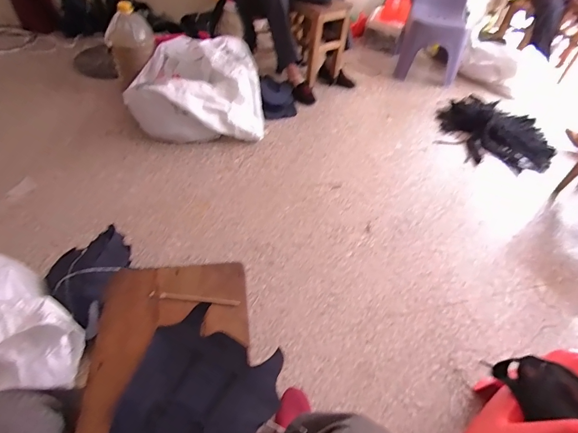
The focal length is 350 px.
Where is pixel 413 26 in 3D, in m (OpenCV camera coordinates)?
(0.669, -1.025, 1.902)

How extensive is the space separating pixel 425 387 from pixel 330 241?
1.671 feet

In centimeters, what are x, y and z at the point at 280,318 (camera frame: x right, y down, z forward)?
(-2.6, 29.3, 101.7)

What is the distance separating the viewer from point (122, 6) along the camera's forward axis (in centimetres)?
140.8

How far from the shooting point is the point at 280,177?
1.393 meters

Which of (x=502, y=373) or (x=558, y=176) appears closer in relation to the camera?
(x=502, y=373)

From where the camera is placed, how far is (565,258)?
123.0 cm

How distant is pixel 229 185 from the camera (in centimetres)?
133.2

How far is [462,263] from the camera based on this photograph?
1.179 meters

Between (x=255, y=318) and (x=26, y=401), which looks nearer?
(x=26, y=401)

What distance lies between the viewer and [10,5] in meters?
1.668

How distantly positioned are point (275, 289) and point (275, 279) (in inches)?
1.29

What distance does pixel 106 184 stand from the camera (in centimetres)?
125.0

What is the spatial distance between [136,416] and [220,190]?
92.5cm

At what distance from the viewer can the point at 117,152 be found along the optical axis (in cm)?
138.0

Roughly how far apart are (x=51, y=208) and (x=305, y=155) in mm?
940

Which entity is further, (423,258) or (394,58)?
(394,58)

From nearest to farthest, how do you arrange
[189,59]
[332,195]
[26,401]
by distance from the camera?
[26,401], [332,195], [189,59]

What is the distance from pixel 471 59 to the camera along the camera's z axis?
2.038 m

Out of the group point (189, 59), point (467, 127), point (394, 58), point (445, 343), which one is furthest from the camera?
point (394, 58)

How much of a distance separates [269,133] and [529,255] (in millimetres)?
1106

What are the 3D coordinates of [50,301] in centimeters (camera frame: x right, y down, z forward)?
(-48.9, 17.5, 72.3)

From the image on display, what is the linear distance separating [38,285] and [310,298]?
71.0cm
